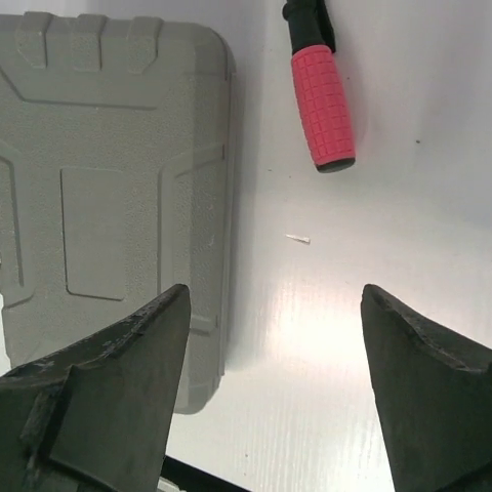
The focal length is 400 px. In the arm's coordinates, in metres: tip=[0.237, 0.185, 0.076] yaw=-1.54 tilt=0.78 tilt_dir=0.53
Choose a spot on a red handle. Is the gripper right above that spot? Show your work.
Red handle: at (319, 86)
Where the gripper would land: (331, 251)
Gap right in the image ≈ -0.003 m
Gap up in the image ≈ 0.079 m
Image right, in the arm's axes = (cos(yaw), sin(yaw)) = (cos(-1.54), sin(-1.54)) = (0.031, -1.000)
Image up, in the arm's axes = (-sin(yaw), cos(yaw)) = (1.000, 0.031)
Move = gap right × image right + gap up × image up = -0.003 × (0.031, -1.000) + 0.079 × (1.000, 0.031) = (0.079, 0.005) m
Goal = tip + move = (0.237, 0.185) + (0.079, 0.005) = (0.316, 0.190) m
Distance to move = √(0.079² + 0.005²) = 0.079 m
Lined up (within 0.02 m)? 0.079 ≥ 0.02, so no
